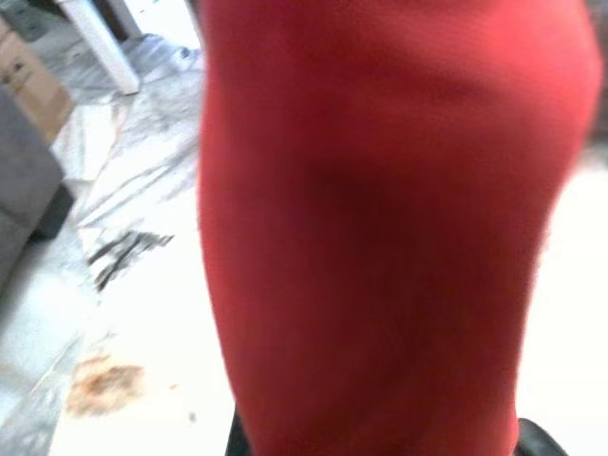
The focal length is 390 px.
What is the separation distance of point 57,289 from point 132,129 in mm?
476

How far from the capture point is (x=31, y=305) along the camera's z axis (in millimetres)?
856

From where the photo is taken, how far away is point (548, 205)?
0.229ft

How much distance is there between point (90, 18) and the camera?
98.8cm

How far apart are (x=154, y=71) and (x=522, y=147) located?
1343mm

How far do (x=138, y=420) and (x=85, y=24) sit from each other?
0.95 metres

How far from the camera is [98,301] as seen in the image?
2.781 feet

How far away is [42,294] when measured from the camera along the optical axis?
86.9cm

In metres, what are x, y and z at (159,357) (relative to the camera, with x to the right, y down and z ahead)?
(-0.294, 0.261, 0.775)

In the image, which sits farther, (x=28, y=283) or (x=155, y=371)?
(x=28, y=283)

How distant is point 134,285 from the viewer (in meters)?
0.86

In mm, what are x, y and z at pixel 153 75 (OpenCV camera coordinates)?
(-475, -468, 1204)

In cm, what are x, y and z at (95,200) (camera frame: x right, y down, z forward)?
(-53.5, -6.5, 98.6)

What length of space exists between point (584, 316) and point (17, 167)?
1.15m

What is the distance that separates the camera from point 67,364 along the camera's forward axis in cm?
78.3

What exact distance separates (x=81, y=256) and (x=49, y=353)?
0.22 meters

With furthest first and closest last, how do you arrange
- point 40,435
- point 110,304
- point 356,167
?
point 110,304 → point 40,435 → point 356,167

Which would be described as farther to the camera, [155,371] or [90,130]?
[90,130]

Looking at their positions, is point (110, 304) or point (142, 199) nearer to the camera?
point (110, 304)

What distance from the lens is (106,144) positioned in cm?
107.6

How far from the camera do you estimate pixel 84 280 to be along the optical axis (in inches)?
34.50

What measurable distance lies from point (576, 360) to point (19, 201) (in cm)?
112.0

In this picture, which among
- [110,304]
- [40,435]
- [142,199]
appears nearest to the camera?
[40,435]
